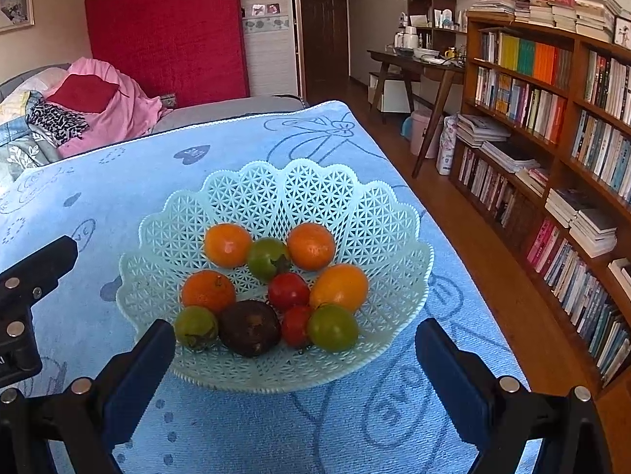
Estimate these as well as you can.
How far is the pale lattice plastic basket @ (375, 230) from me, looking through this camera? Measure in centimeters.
Depth: 24.3cm.
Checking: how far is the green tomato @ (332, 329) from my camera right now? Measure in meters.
Somewhere near 0.165m.
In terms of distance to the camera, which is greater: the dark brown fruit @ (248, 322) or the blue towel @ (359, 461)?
Probably the dark brown fruit.
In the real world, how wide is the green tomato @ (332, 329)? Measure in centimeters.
3.1cm or so.
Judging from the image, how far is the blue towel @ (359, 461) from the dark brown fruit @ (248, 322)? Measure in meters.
That's roughly 0.111m.
